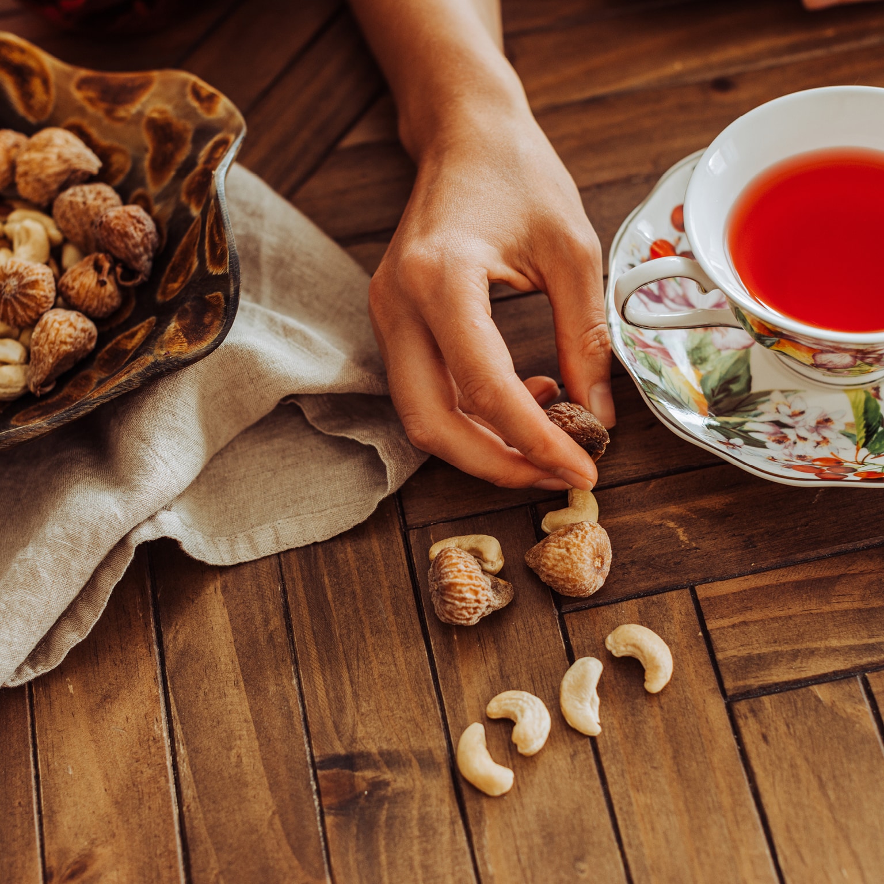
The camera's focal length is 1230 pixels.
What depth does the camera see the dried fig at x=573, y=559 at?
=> around 0.413 m
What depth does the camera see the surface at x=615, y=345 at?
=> around 0.428 m
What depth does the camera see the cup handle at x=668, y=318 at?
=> around 0.417 m
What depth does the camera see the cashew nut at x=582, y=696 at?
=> around 0.408 m
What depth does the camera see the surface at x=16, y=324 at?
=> around 0.455 m
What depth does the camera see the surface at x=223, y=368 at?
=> around 0.452 m
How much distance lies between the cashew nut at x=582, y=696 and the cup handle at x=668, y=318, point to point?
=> around 0.130 m
